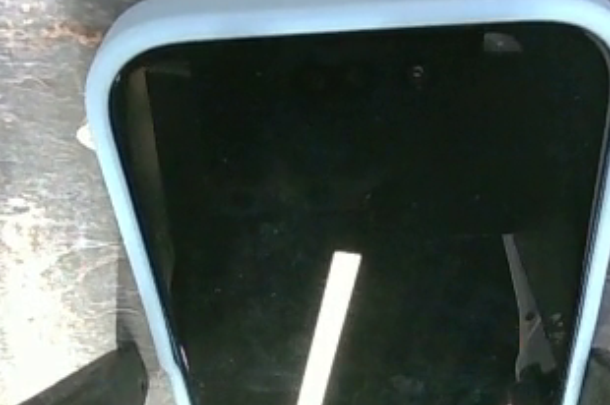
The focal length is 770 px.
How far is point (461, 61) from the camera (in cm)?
10.4
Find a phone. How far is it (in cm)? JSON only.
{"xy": [363, 173], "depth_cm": 11.5}
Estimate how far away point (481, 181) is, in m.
0.116
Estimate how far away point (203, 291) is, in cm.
12.8
